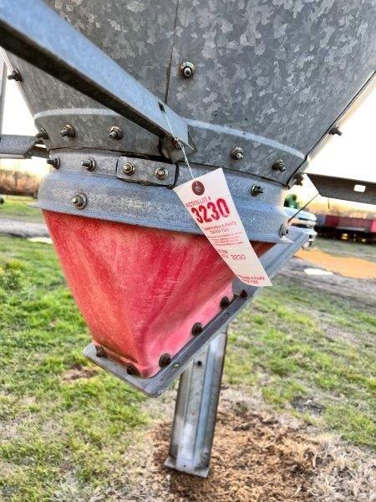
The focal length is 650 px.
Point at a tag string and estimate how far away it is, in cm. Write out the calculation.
Pixel: (179, 143)
Endpoints: (163, 109), (194, 178)
Size in pixels = sqrt((194 - 163)^2 + (178 - 109)^2) = 76 px
Actual size ≈ 9.2 cm
Depth = focal length * actual size / size in pixels = 650 * 9.2 / 76 = 78.7 cm
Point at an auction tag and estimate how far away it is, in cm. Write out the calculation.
Pixel: (222, 225)
Endpoints: (195, 178), (259, 285)
Size in pixels = sqrt((259 - 195)^2 + (285 - 178)^2) = 125 px
Actual size ≈ 15.5 cm
Depth = focal length * actual size / size in pixels = 650 * 15.5 / 125 = 80.6 cm
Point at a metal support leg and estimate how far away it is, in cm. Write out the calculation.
Pixel: (198, 409)
Endpoints: (185, 471), (225, 329)
Size in pixels = sqrt((225 - 185)^2 + (471 - 329)^2) = 148 px
Actual size ≈ 41.4 cm
Depth = focal length * actual size / size in pixels = 650 * 41.4 / 148 = 181.8 cm
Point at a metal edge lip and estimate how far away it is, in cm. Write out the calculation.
Pixel: (149, 224)
Endpoints: (28, 204), (292, 242)
Size in pixels = sqrt((292 - 28)^2 + (242 - 204)^2) = 267 px
Actual size ≈ 35.4 cm
Depth = focal length * actual size / size in pixels = 650 * 35.4 / 267 = 86.2 cm
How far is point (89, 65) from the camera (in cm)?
64.0
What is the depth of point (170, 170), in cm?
84.0
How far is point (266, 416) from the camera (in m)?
2.30
